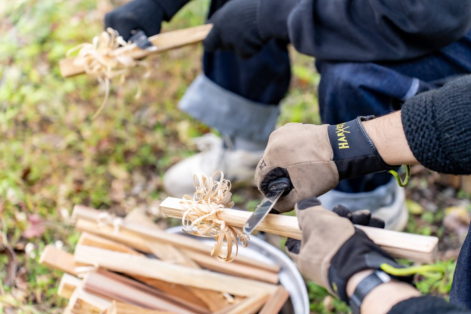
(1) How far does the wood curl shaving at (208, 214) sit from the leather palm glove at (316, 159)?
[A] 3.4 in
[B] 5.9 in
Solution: [B]
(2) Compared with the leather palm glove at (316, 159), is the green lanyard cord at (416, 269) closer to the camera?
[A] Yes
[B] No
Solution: [A]
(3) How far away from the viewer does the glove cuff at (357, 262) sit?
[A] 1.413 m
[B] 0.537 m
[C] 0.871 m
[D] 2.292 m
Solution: [B]
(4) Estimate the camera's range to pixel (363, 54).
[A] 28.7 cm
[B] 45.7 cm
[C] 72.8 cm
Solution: [C]
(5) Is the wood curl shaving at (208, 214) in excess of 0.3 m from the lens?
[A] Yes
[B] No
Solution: [A]
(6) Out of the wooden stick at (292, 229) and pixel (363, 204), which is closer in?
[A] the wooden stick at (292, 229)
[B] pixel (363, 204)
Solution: [A]
